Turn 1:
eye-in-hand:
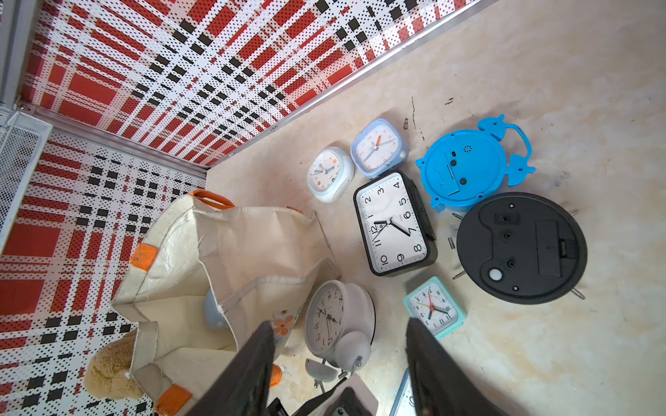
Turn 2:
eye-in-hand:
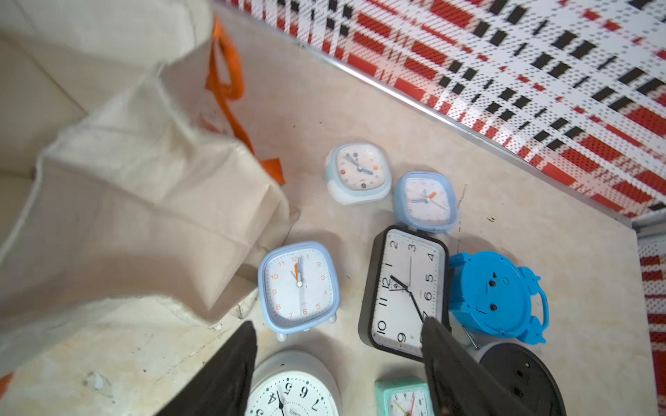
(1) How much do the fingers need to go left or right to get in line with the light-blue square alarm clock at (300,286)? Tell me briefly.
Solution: 1.7 inches to the left, roughly.
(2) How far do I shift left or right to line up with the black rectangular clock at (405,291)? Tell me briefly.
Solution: Estimate: 3.6 inches to the right.
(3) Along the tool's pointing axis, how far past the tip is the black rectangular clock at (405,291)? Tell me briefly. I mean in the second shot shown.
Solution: About 6.5 inches along the axis.
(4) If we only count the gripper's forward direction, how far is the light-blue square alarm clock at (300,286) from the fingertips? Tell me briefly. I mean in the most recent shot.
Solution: About 5.8 inches, forward only.
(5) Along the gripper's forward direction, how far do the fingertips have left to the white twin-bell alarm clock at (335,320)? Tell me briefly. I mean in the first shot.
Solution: Looks like 6.5 inches.
